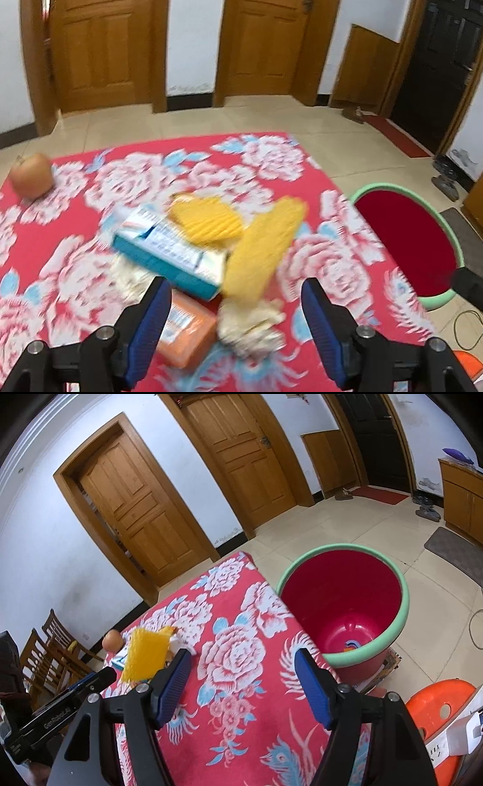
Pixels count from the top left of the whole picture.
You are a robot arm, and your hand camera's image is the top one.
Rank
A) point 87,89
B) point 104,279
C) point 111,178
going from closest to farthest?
1. point 104,279
2. point 111,178
3. point 87,89

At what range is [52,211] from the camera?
278 millimetres

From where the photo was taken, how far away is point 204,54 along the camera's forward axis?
5.228 feet

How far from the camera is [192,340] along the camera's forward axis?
0.492 feet

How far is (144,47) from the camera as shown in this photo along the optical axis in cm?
154.4

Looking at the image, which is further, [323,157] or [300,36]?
[300,36]

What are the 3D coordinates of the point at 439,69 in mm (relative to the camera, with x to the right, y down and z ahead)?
(1948, -1309, 1775)

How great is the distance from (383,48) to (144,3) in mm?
2155

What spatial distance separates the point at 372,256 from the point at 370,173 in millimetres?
1404

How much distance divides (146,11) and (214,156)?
165.9 cm

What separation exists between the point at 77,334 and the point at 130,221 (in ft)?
0.404

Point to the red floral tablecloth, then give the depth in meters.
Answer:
[32, 273], 0.208 meters

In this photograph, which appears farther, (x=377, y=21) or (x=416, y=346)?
(x=377, y=21)

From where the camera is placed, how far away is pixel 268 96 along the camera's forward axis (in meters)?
2.233

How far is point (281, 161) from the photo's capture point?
0.423 metres

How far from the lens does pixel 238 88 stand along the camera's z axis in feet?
6.956

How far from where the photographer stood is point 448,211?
136.1 cm

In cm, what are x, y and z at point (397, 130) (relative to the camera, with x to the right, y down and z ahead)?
(163.0, -71.1, 229.9)
